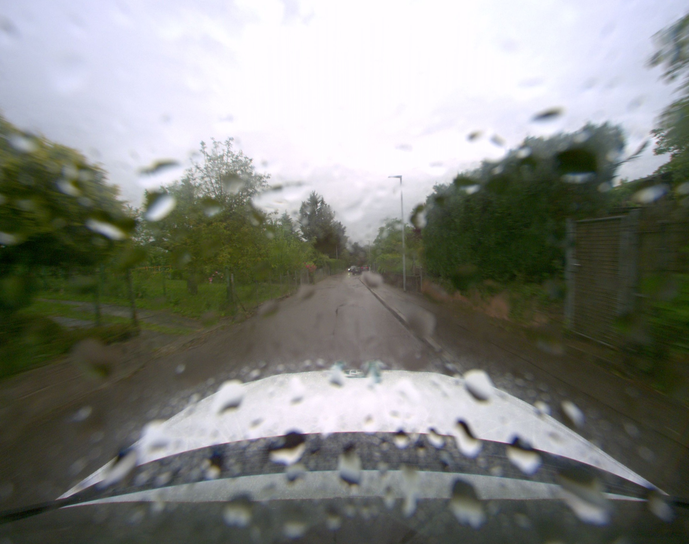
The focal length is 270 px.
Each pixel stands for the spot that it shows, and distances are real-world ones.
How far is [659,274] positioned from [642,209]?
79 cm

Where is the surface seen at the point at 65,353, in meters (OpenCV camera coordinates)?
(-3.52, 1.02, 3.56)

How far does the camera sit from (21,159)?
2.59 metres

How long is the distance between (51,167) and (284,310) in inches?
300

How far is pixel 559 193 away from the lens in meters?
4.12

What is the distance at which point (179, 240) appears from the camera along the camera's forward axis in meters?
8.62

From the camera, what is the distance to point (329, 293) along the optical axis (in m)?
16.3

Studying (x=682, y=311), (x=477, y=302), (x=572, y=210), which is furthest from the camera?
(x=477, y=302)

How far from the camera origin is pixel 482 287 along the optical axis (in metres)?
6.31

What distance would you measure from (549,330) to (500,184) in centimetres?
260

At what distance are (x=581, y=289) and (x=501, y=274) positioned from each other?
5.57ft

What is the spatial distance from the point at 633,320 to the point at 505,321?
8.39ft

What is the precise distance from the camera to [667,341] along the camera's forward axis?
2.60 metres

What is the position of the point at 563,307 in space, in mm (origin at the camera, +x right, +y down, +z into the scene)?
(3493, 552, 4218)

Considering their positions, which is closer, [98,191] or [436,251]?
[98,191]

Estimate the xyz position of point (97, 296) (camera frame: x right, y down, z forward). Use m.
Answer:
(-3.74, 0.36, 4.26)

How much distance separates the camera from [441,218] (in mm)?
7314

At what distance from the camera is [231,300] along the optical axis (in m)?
8.05

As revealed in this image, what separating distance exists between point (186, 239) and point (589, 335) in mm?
10112

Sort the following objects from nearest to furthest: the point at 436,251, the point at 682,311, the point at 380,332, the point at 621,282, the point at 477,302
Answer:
the point at 682,311
the point at 621,282
the point at 380,332
the point at 477,302
the point at 436,251

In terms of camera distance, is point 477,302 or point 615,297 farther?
point 477,302

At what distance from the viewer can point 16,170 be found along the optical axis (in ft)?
8.22

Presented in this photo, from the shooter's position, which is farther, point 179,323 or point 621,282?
point 179,323
